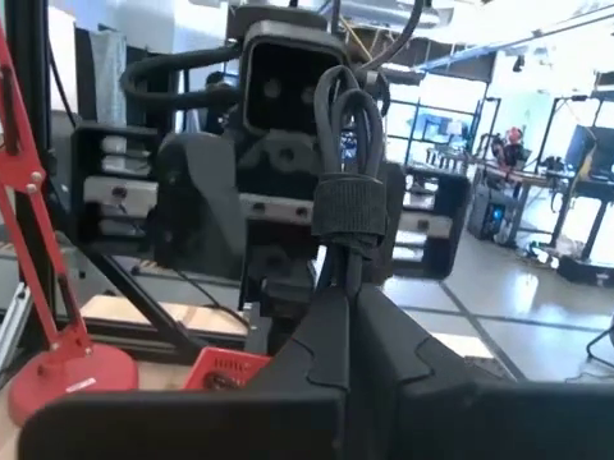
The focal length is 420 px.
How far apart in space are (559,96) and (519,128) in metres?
0.540

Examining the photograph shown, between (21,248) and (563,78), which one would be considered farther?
(563,78)

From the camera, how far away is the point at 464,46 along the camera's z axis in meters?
4.995

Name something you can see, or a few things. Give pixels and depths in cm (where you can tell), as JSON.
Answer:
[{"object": "bundled black USB cable", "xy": [348, 141]}, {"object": "black strap", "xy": [349, 207], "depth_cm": 10.3}]

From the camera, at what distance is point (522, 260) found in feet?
14.619

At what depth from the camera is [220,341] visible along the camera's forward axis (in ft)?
2.196

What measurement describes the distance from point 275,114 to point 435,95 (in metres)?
5.523

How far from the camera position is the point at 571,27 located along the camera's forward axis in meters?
4.351

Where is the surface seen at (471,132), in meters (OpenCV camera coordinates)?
(2.030, -1.208, 5.111)

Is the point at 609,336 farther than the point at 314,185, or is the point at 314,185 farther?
the point at 609,336

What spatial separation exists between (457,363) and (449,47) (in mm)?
5794

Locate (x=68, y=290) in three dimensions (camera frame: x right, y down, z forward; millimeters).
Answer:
(-285, 73, 492)

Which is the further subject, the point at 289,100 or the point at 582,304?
the point at 582,304

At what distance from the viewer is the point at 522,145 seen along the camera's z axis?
4841 mm

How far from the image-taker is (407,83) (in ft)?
16.725

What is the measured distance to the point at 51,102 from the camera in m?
0.499

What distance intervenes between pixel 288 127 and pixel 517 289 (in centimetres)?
392.2

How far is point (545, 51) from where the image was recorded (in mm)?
4831
